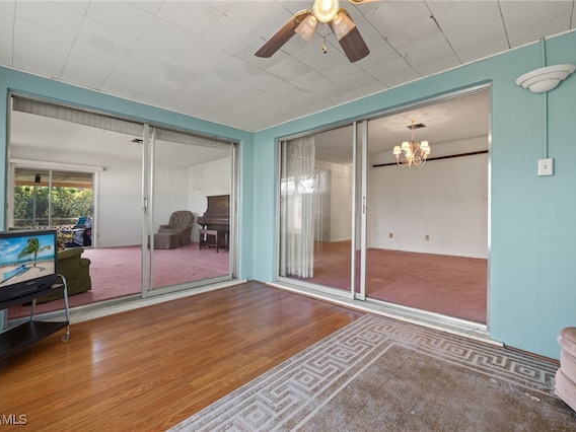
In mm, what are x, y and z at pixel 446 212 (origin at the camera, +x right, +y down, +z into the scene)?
(4035, -89, 6956)

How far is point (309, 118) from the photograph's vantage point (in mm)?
3990

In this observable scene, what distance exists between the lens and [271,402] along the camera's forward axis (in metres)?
1.65

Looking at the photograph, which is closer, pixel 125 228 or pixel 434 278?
pixel 125 228

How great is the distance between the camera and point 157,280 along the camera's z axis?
3753 millimetres

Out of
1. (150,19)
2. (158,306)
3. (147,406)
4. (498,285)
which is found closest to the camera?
(147,406)

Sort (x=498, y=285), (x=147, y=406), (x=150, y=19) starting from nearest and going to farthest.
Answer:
(x=147, y=406)
(x=150, y=19)
(x=498, y=285)

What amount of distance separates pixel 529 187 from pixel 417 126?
3.29 m

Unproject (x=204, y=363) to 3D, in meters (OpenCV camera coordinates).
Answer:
(-0.66, 1.15, 2.08)

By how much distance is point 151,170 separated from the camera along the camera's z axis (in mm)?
3626

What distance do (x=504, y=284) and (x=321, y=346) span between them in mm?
1694

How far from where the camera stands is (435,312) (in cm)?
301

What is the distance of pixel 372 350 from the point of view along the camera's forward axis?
7.56 feet

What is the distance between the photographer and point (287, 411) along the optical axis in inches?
61.9

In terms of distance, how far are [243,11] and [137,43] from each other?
1011mm

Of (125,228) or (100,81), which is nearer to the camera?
(100,81)

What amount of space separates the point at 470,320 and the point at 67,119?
192 inches

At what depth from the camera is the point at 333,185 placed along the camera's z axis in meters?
4.28

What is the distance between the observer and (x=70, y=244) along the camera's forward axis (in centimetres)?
350

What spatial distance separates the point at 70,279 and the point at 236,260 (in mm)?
2275

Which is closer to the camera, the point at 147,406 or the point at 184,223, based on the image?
the point at 147,406

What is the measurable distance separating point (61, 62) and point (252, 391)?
328 centimetres

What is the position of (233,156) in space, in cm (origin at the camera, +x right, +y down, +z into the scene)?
(-94, -102, 462)
